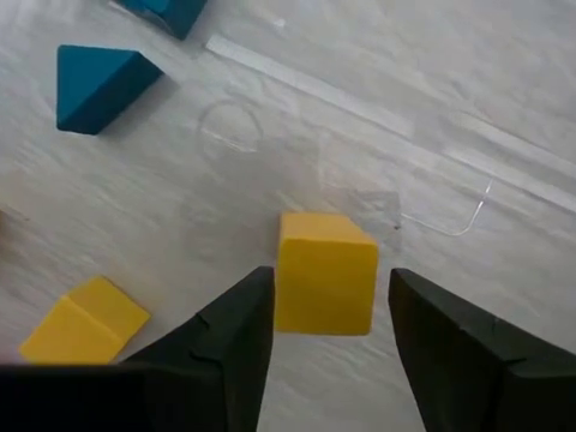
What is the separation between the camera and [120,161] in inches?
6.90

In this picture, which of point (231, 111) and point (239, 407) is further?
point (231, 111)

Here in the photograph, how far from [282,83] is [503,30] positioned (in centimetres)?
10.2

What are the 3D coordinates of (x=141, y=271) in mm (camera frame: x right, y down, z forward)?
(-68, 26, 182)

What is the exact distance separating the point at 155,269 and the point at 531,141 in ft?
0.60

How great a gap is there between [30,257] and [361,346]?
0.16m

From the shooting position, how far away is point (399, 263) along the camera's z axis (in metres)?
0.18

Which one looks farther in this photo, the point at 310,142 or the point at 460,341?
the point at 310,142

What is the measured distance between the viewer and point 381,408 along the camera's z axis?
0.19 meters

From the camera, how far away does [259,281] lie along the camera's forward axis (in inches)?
3.63

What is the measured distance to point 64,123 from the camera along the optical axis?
0.473 feet

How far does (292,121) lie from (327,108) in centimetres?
1.7

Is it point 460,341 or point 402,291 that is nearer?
point 460,341

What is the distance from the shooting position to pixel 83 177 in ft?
0.58

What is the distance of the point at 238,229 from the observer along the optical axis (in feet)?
0.59

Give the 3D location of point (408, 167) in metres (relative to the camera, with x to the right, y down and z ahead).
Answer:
(0.056, -0.022, 0.178)

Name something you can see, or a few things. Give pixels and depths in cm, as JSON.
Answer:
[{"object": "yellow block", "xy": [327, 275], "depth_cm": 12.2}]

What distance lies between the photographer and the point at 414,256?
0.18 m
